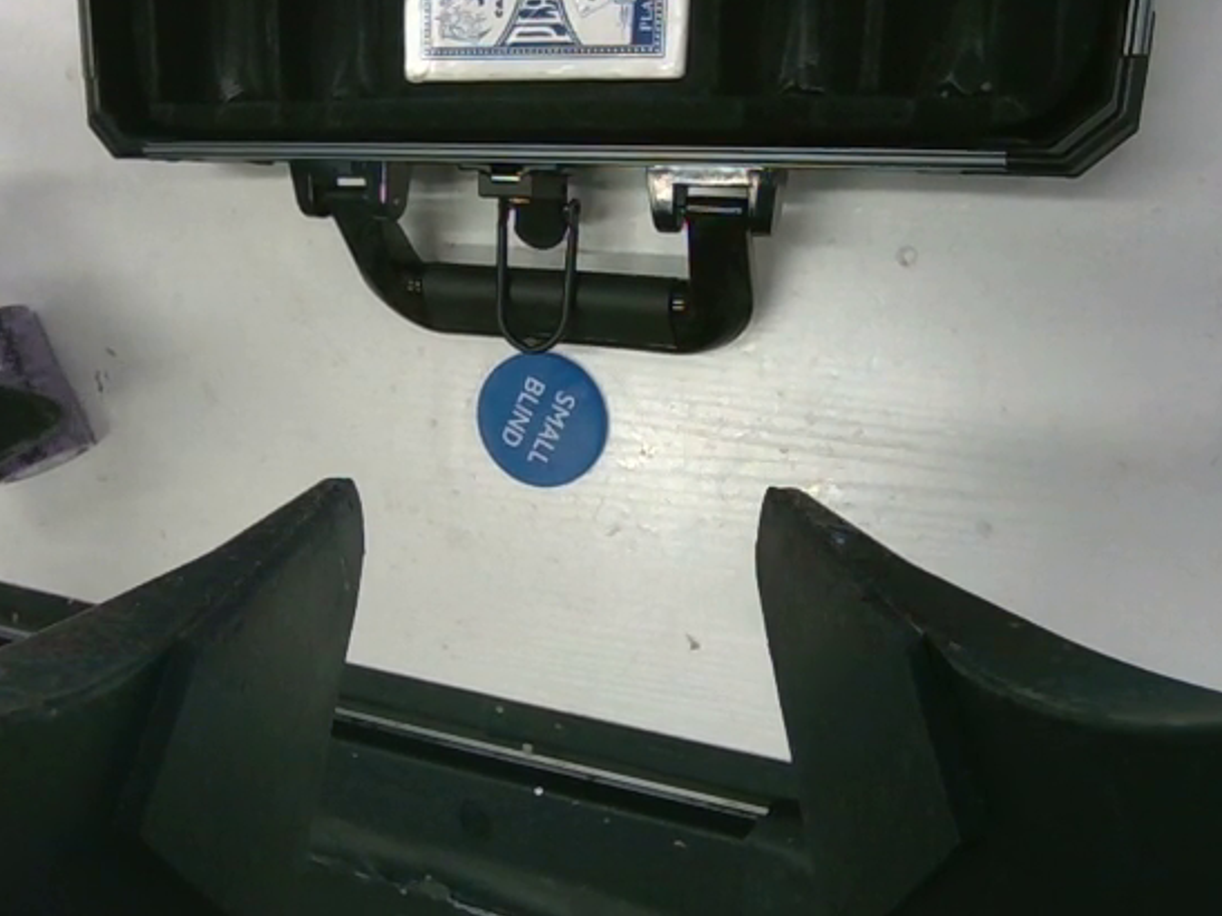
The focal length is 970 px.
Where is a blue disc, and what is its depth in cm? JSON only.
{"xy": [539, 416], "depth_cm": 34.3}
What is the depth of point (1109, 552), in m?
0.28
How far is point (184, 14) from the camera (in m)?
0.34
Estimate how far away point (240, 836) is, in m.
0.10
